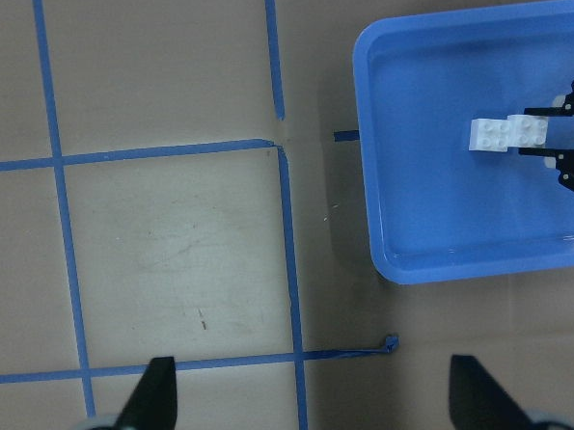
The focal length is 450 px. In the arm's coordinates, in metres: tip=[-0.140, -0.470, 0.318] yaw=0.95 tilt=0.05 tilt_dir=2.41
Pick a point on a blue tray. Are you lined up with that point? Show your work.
Blue tray: pixel (456, 213)
Where the gripper would land: (292, 235)
Offset right in the image ~ 0.177 m
Offset up in the image ~ 0.019 m
Image right, in the arm's axes = (cos(yaw), sin(yaw)) = (cos(0.95), sin(0.95)) = (0.582, 0.813)
Image up, in the arm's axes = (-sin(yaw), cos(yaw)) = (-0.813, 0.582)
Move = offset right * image right + offset up * image up = 0.177 * (0.582, 0.813) + 0.019 * (-0.813, 0.582) = (0.088, 0.155) m
Target = tip + move = (-0.140, -0.470) + (0.088, 0.155) = (-0.052, -0.315) m
Distance to move = sqrt(0.088**2 + 0.155**2) = 0.178 m
Lined up (within 0.02 m)? 0.178 >= 0.02, so no
